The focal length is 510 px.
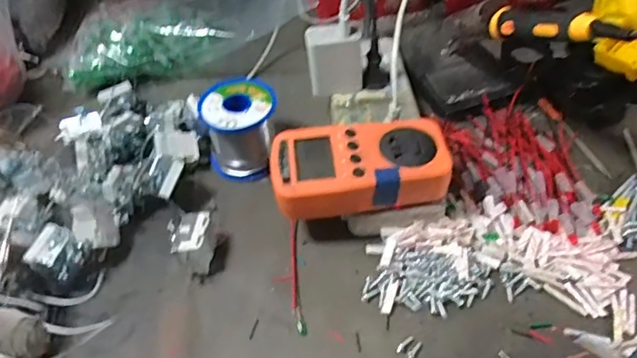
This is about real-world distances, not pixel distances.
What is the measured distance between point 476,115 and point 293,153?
196 millimetres

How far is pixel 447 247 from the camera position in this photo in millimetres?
379

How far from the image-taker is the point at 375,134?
1.266ft

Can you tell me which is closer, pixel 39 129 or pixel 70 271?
pixel 70 271

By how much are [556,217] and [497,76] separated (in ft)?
0.58

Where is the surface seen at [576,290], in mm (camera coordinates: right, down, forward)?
(182, 79, 360)

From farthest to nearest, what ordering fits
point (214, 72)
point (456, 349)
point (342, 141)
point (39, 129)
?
point (214, 72) → point (39, 129) → point (342, 141) → point (456, 349)

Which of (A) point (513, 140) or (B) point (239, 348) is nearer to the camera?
(B) point (239, 348)

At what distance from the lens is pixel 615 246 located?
37.9cm

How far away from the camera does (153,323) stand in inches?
14.53

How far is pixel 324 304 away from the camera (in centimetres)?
36.7

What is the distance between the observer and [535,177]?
1.368 ft

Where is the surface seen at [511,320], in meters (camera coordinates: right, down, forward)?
(0.133, 0.098, 0.353)

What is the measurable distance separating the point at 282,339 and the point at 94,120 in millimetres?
276

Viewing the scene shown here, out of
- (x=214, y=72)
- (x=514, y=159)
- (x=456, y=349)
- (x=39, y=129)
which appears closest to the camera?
(x=456, y=349)

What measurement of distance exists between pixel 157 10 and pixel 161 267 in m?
0.33

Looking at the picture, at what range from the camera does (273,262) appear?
1.294ft

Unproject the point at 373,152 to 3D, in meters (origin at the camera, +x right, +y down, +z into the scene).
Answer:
(0.040, -0.020, 0.374)

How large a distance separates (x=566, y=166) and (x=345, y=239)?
196 millimetres

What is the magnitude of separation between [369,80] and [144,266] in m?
0.26

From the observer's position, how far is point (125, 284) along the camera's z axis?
0.39 metres

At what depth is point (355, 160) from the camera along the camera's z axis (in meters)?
0.37

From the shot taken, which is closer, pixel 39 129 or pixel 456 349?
pixel 456 349
